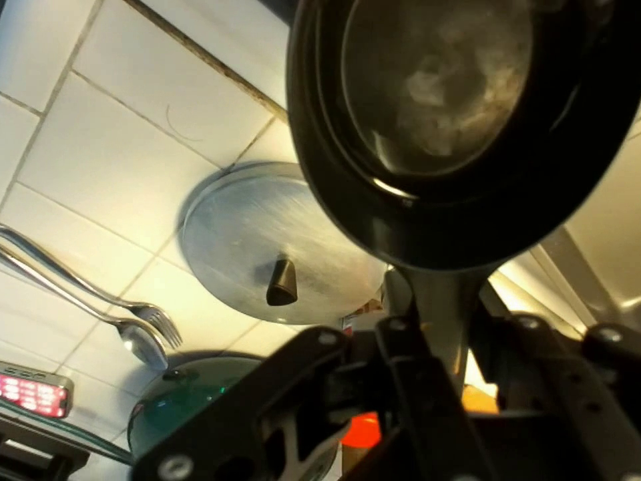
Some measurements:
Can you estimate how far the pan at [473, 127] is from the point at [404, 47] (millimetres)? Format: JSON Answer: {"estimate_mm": 36}
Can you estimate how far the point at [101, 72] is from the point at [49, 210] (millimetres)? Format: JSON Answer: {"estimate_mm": 135}
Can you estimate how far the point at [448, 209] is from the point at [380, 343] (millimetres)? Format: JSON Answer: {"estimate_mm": 66}
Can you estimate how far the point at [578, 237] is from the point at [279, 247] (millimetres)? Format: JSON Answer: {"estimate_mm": 219}
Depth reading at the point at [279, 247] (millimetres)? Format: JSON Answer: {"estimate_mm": 366}
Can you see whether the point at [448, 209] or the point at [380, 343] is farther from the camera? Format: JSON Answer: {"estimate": "point at [448, 209]"}
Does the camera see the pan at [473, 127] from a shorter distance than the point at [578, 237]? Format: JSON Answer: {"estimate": true}
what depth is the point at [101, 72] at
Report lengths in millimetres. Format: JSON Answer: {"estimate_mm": 307}
